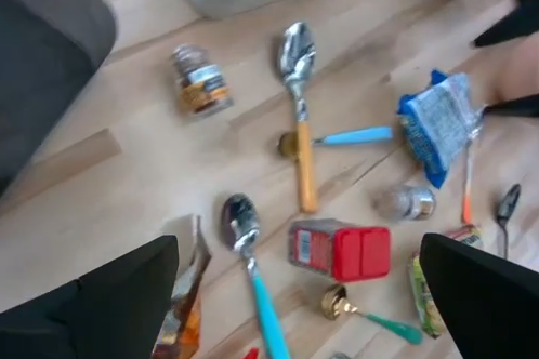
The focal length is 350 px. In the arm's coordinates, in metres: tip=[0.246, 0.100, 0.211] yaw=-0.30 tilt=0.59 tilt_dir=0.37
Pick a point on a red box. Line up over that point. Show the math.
Red box: pixel (341, 250)
Where the gripper would land: (164, 211)
Error right in the picture ≈ 0.132 m
Error up in the picture ≈ -0.034 m
Picture right, in the arm's axes = (cos(yaw), sin(yaw)) = (cos(-0.30), sin(-0.30)) = (0.955, -0.296)
Picture up, in the arm's axes = (-sin(yaw), cos(yaw)) = (0.296, 0.955)
Move = error right · picture right + error up · picture up = 0.132 · (0.955, -0.296) + (-0.034) · (0.296, 0.955) = (0.116, -0.072) m
New position = tip + move = (0.246, 0.100) + (0.116, -0.072) = (0.362, 0.028) m
Distance to move = √(0.116² + (-0.072)²) = 0.137 m
Lined up before the move (within 0.02 m)? 0.137 ≥ 0.02, so no
